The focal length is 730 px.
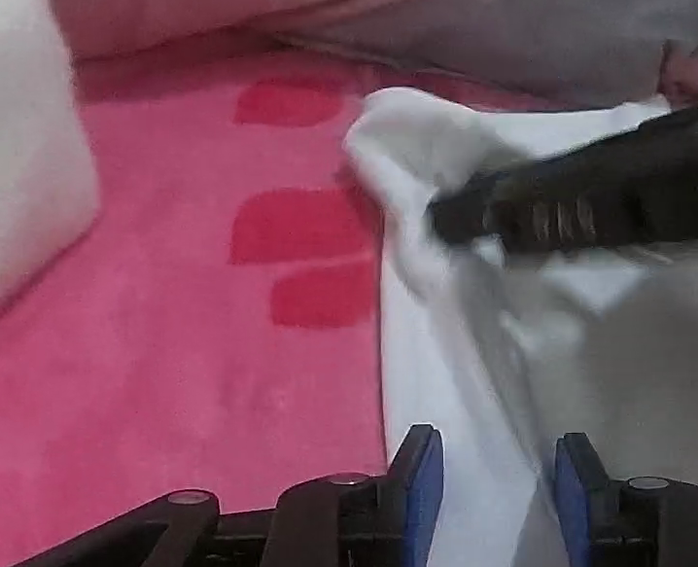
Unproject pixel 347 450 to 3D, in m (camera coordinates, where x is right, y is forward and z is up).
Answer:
(-0.001, 0.163, -0.038)

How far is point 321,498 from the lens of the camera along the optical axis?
0.322 ft

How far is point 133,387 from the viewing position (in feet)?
0.544

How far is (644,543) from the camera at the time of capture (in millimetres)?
91

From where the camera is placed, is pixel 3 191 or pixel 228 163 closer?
pixel 3 191

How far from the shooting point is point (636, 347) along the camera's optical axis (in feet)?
0.597

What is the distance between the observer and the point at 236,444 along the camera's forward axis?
158mm

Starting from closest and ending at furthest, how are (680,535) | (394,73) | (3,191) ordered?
(680,535), (3,191), (394,73)

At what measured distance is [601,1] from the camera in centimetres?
31.0

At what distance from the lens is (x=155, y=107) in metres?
0.281

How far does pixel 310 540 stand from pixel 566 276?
0.139 meters

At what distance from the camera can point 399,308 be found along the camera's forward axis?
0.198 m

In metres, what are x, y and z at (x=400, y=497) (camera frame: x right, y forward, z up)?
(0.007, 0.105, -0.032)

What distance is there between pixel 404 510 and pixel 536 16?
0.280 metres

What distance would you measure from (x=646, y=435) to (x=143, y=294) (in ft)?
0.442

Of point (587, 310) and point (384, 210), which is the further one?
point (384, 210)

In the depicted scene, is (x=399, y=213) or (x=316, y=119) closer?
(x=399, y=213)

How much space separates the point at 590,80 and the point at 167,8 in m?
0.209

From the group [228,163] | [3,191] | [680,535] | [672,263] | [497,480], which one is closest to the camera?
[680,535]

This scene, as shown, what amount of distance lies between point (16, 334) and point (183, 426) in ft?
0.173

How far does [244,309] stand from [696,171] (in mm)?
124

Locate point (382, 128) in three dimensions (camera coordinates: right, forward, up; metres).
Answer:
(0.010, 0.236, 0.051)

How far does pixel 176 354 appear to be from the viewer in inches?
7.01
